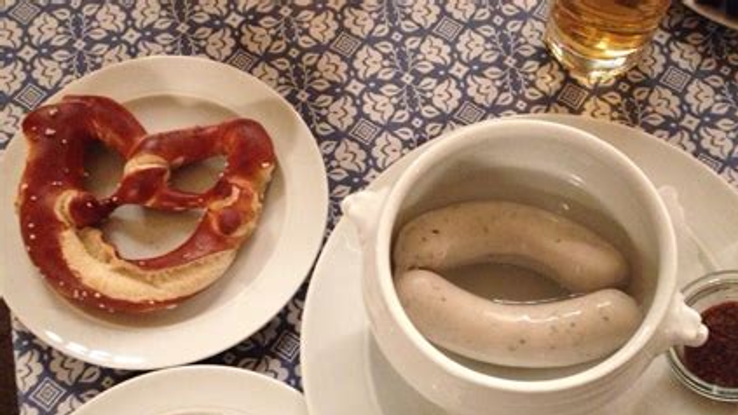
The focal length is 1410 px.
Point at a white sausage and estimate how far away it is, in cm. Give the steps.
Location: (517, 323)
Endpoints: (405, 311), (630, 335)
Span in the image = sqrt((630 - 405)^2 + (335 - 311)^2) = 226 px
Actual span ≈ 11.9 cm
Distance = focal length * actual span / span in the image = 1410 * 11.9 / 226 = 74.2 cm
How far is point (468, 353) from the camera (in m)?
0.753
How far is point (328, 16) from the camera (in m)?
0.979
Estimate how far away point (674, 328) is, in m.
0.724
